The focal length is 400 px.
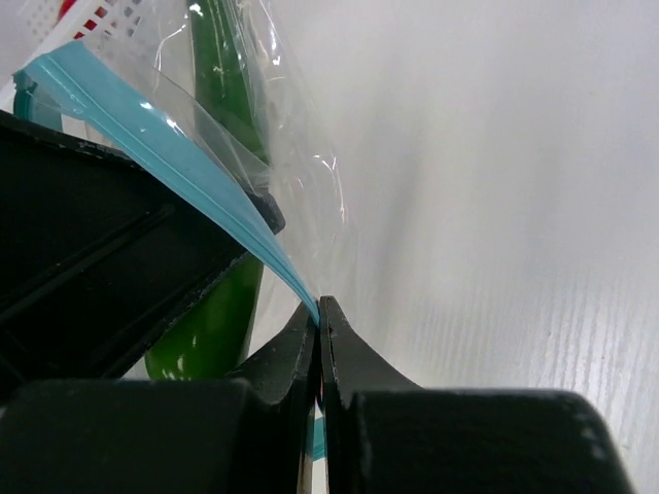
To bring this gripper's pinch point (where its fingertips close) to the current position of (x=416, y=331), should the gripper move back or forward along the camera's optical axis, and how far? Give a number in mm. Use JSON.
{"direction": "forward", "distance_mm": 102}

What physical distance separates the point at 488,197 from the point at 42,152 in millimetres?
227

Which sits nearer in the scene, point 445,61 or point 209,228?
point 209,228

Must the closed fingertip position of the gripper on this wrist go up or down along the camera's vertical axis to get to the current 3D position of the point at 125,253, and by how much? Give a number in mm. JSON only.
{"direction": "up", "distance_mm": 19}

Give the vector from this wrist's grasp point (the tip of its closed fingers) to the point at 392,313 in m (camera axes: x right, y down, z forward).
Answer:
(0.044, 0.020, 0.108)

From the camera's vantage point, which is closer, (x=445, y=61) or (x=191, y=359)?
(x=191, y=359)

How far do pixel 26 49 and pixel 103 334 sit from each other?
434 millimetres

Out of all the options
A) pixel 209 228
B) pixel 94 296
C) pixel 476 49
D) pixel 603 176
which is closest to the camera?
pixel 94 296

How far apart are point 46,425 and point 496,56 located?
0.294m

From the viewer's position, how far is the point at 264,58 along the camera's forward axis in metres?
0.308

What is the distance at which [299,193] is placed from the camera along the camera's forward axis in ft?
0.938

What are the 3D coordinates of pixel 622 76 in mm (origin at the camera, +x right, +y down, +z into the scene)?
(170, -101, 232)

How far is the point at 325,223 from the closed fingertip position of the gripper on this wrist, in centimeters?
13.4

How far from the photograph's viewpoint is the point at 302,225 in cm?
28.2

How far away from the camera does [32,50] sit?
38.5 centimetres

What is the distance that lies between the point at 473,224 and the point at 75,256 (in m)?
0.216

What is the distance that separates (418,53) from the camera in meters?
0.273

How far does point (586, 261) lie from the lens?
0.226 metres

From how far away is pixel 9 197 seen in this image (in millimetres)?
83

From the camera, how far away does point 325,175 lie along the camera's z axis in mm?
282

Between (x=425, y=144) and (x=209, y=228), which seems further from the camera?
(x=425, y=144)

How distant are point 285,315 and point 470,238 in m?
0.132

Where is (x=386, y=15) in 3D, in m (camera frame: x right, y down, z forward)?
(0.041, -0.166, 0.284)

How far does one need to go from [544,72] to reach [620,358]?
0.173m

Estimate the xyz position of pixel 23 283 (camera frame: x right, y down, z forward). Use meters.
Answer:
(-0.062, 0.007, 0.080)

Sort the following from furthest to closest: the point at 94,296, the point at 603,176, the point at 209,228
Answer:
the point at 603,176 → the point at 209,228 → the point at 94,296

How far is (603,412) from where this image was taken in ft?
0.706
